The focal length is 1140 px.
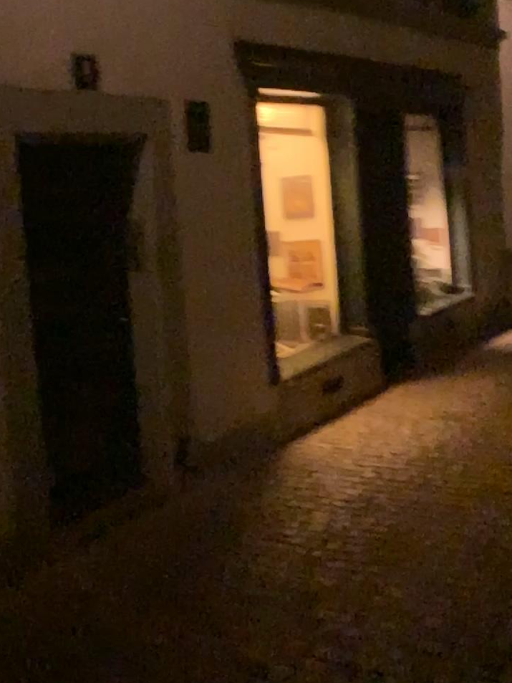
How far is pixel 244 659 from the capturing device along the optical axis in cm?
399

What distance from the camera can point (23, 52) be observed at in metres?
4.85

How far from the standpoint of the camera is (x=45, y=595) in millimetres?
4614

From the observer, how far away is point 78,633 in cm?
424

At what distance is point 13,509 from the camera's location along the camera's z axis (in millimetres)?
4901
